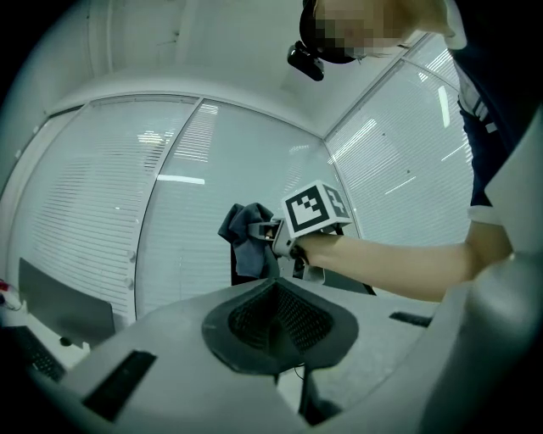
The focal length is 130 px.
- nearer to lens (the cloth at (249, 239) / the surface at (295, 284)): The surface at (295, 284).
- nearest pick (the surface at (292, 112), the surface at (211, 203)): The surface at (211, 203).
- Distance (the cloth at (249, 239), the surface at (211, 203)): 35.1 cm.
- distance from camera to the surface at (302, 220): 16.0 cm.
- deeper of the surface at (293, 113) and the surface at (187, 251): The surface at (293, 113).
- the surface at (219, 258) camera range: 46.2 cm.
- est. distance the surface at (293, 113) to the surface at (219, 258): 163.2 cm.
